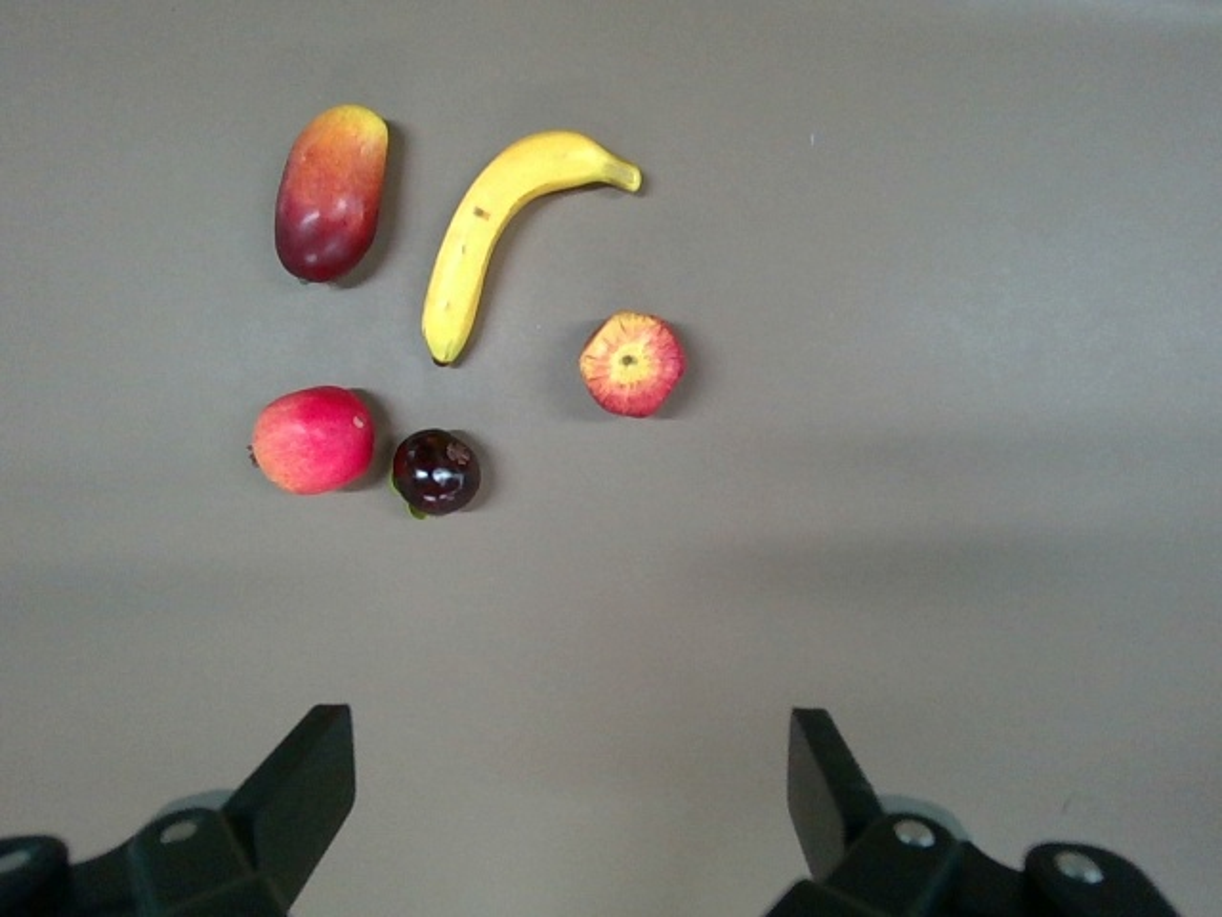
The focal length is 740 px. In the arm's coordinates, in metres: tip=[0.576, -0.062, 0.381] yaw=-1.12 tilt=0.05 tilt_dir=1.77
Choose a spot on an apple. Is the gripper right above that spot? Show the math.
Apple: at (632, 365)
Spot straight below the gripper: (630, 511)
Gap right in the picture ≈ 0.005 m
Gap up in the picture ≈ 0.103 m
Picture right, in the arm's axes = (cos(yaw), sin(yaw)) = (cos(-1.12), sin(-1.12)) = (0.436, -0.900)
Picture up, in the arm's axes = (-sin(yaw), cos(yaw)) = (0.900, 0.436)
Move = gap right × picture right + gap up × picture up = 0.005 × (0.436, -0.900) + 0.103 × (0.900, 0.436) = (0.095, 0.040) m
New position = tip + move = (0.576, -0.062) + (0.095, 0.040) = (0.671, -0.022) m
Length of the move = √(0.095² + 0.040²) = 0.103 m
Lined up (within 0.02 m)? 0.103 ≥ 0.02, so no
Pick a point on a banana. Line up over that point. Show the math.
Banana: at (487, 239)
Spot straight below the gripper: (630, 511)
Gap right in the picture ≈ -0.092 m
Gap up in the picture ≈ 0.191 m
Picture right, in the arm's axes = (cos(yaw), sin(yaw)) = (cos(-1.12), sin(-1.12)) = (0.436, -0.900)
Picture up, in the arm's axes = (-sin(yaw), cos(yaw)) = (0.900, 0.436)
Move = gap right × picture right + gap up × picture up = -0.092 × (0.436, -0.900) + 0.191 × (0.900, 0.436) = (0.132, 0.166) m
New position = tip + move = (0.576, -0.062) + (0.132, 0.166) = (0.708, 0.104) m
Length of the move = √(0.132² + 0.166²) = 0.212 m
Lined up already (within 0.02 m)? 0.212 ≥ 0.02, so no
